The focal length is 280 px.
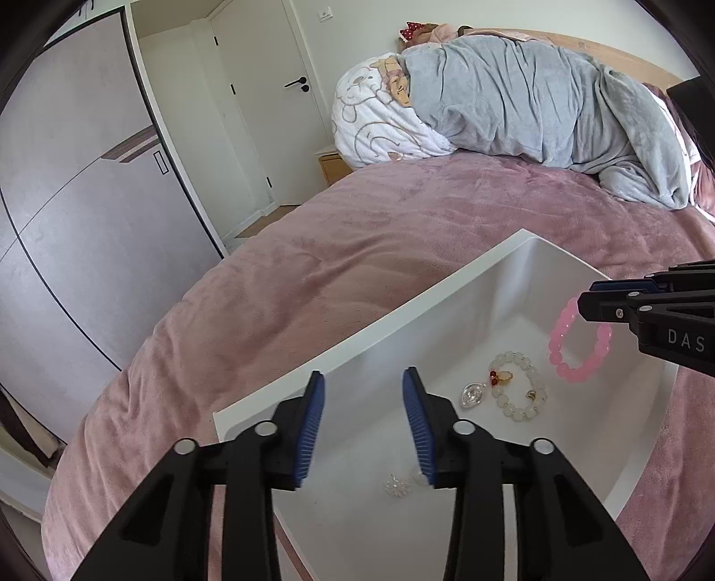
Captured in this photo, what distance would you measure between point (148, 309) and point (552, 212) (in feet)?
5.504

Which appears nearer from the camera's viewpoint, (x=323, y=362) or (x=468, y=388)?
(x=323, y=362)

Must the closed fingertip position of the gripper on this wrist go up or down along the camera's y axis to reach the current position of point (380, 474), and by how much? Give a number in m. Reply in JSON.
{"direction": "down", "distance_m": 0.096}

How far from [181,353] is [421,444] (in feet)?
1.050

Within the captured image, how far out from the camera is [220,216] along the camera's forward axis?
1943mm

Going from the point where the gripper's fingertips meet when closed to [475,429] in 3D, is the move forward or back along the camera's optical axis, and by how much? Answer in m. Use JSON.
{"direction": "back", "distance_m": 0.057}

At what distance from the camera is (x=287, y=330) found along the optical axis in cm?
31.2

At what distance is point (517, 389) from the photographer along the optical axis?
21.1 cm

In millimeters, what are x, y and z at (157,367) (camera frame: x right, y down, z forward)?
(-259, 75, 274)

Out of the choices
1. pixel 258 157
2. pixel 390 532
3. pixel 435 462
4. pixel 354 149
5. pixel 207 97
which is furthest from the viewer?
pixel 258 157

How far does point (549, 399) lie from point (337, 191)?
0.551m

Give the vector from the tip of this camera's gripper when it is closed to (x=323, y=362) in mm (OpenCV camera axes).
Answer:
(-21, -3, 26)

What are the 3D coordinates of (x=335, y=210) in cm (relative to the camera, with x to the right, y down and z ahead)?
(-4.6, -18.4, 49.3)

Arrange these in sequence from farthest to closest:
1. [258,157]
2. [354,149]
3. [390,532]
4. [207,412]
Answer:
[258,157], [354,149], [207,412], [390,532]

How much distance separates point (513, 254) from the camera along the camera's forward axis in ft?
0.659

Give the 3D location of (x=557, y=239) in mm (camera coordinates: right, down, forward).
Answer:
(313, -109, 344)

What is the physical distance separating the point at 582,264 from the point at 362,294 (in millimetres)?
244

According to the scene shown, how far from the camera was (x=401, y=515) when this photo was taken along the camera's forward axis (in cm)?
16.2

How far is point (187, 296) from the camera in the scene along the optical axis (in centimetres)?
37.3

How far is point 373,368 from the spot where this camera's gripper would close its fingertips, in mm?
43

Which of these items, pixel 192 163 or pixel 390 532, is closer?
pixel 390 532

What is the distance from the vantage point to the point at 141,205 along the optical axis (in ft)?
3.234

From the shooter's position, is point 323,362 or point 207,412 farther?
point 207,412

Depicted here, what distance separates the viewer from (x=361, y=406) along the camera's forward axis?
0.191 meters

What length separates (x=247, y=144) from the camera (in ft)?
6.224

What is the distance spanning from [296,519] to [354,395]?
100 mm

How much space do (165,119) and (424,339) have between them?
2.223 m
